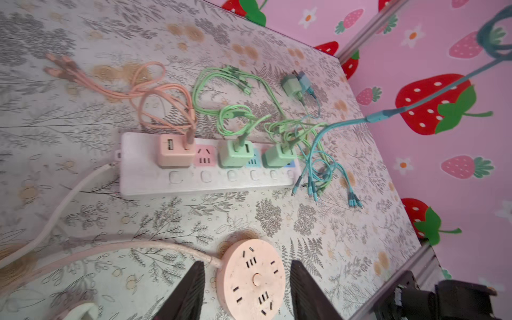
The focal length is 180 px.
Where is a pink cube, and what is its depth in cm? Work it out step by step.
Position in the image: (172, 152)
Edge pixels: (158, 150), (195, 152)
Span in the image = √((195 − 158)² + (152 − 150)²) = 37 px
Physical span ≈ 4.0 cm
Distance = focal length × physical span / span in the image = 180 × 4.0 / 37 = 19.5 cm
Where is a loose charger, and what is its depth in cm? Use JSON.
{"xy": [293, 84], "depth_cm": 46.6}
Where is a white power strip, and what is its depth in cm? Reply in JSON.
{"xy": [144, 177], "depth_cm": 22.1}
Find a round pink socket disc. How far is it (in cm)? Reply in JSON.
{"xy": [253, 279], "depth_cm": 24.8}
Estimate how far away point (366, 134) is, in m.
0.64
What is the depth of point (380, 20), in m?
0.65
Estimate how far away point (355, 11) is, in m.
0.62
